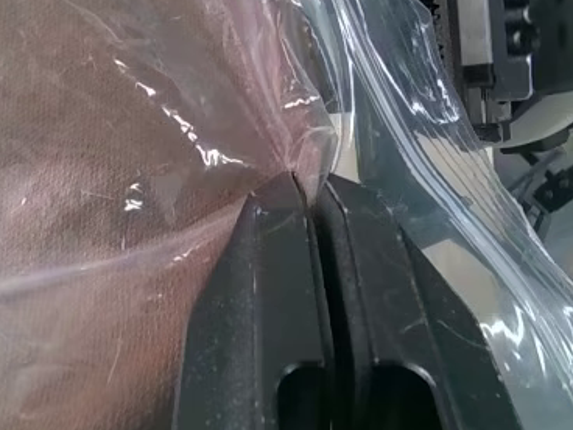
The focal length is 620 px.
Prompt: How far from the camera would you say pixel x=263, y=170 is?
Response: around 112 mm

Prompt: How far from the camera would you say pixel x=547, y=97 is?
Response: around 143 mm

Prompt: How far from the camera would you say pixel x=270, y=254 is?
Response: around 74 mm

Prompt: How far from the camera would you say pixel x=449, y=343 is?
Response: around 67 mm

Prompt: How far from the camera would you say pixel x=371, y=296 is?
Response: around 70 mm

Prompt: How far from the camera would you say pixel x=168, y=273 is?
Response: around 99 mm

